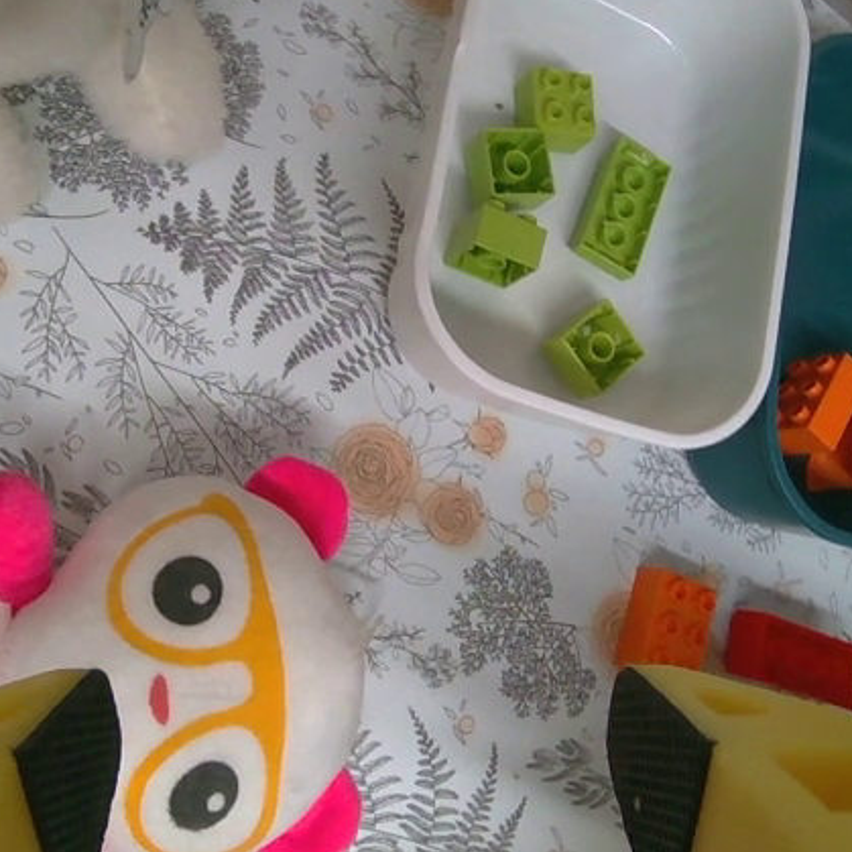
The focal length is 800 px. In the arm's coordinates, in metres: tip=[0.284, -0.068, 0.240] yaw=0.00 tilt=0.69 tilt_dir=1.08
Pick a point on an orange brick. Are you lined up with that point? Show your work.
Orange brick: at (670, 615)
Where the gripper would land if it went straight down: (180, 603)
Error right in the image ≈ 0.224 m
Error up in the image ≈ -0.020 m
Image right, in the arm's axes = (cos(yaw), sin(yaw)) = (cos(0.00), sin(0.00)) = (1.000, 0.000)
Image up, in the arm's axes = (-sin(yaw), cos(yaw)) = (0.000, 1.000)
Move = error right × image right + error up × image up = 0.224 × (1.000, 0.000) + (-0.020) × (0.000, 1.000) = (0.224, -0.020) m
New position = tip + move = (0.284, -0.068) + (0.224, -0.020) = (0.508, -0.088) m
Length of the move = √(0.224² + (-0.020)²) = 0.225 m
Lined up (within 0.02 m)? 0.225 ≥ 0.02, so no
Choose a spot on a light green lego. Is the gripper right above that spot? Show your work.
Light green lego: at (596, 350)
Where the gripper would land if it went straight down: (180, 603)
Error right in the image ≈ 0.194 m
Error up in the image ≈ 0.100 m
Image right, in the arm's axes = (cos(yaw), sin(yaw)) = (cos(0.00), sin(0.00)) = (1.000, 0.000)
Image up, in the arm's axes = (-sin(yaw), cos(yaw)) = (0.000, 1.000)
Move = error right × image right + error up × image up = 0.194 × (1.000, 0.000) + 0.100 × (0.000, 1.000) = (0.194, 0.100) m
New position = tip + move = (0.284, -0.068) + (0.194, 0.100) = (0.478, 0.032) m
Length of the move = √(0.194² + 0.100²) = 0.218 m
Lined up (within 0.02 m)? 0.218 ≥ 0.02, so no
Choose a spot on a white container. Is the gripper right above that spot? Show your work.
White container: at (682, 17)
Where the gripper would land if it went straight down: (180, 603)
Error right in the image ≈ 0.246 m
Error up in the image ≈ 0.267 m
Image right, in the arm's axes = (cos(yaw), sin(yaw)) = (cos(0.00), sin(0.00)) = (1.000, 0.000)
Image up, in the arm's axes = (-sin(yaw), cos(yaw)) = (0.000, 1.000)
Move = error right × image right + error up × image up = 0.246 × (1.000, 0.000) + 0.267 × (0.000, 1.000) = (0.246, 0.267) m
New position = tip + move = (0.284, -0.068) + (0.246, 0.267) = (0.530, 0.199) m
Length of the move = √(0.246² + 0.267²) = 0.363 m
Lined up (within 0.02 m)? 0.363 ≥ 0.02, so no
